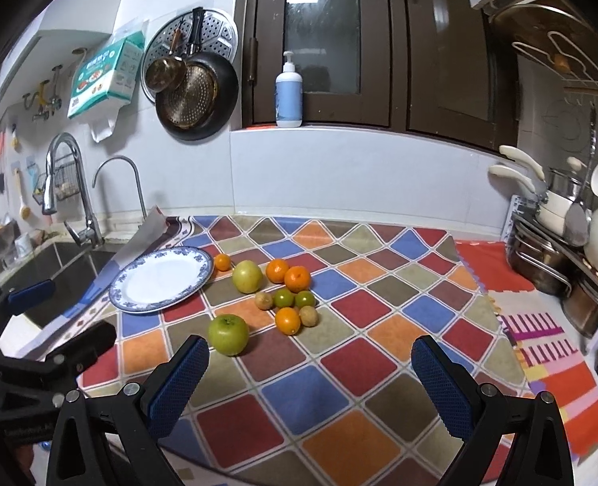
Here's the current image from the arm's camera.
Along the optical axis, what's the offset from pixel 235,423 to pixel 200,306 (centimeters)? 16.5
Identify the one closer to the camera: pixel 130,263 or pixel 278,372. pixel 278,372
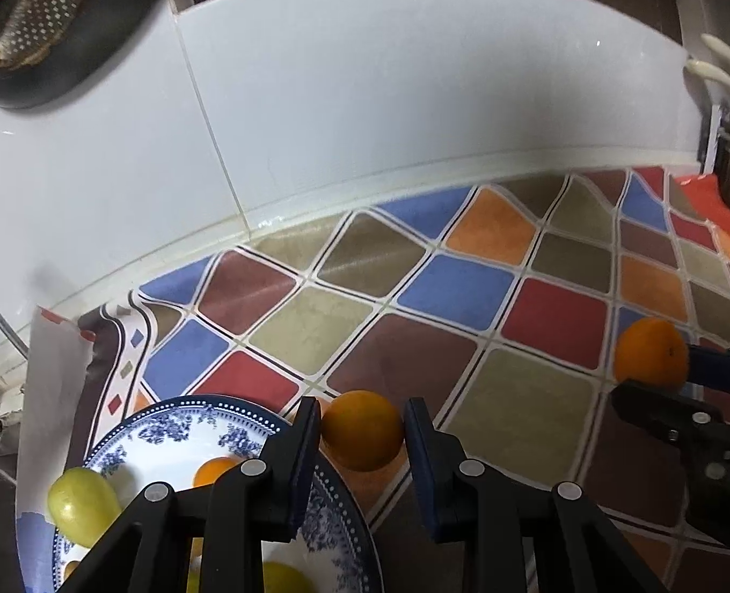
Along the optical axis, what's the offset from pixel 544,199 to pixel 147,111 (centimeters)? -8.6
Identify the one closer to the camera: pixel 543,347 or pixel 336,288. pixel 543,347
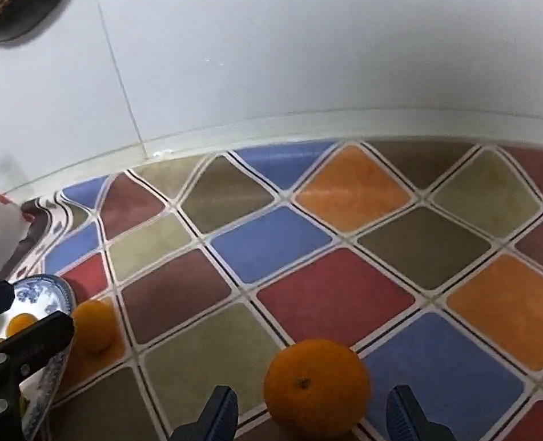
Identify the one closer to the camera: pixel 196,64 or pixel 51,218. pixel 196,64
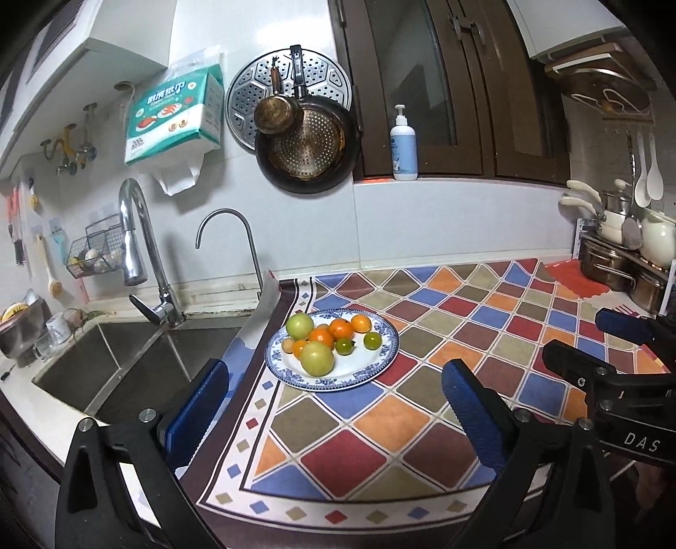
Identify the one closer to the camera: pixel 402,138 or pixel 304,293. pixel 402,138
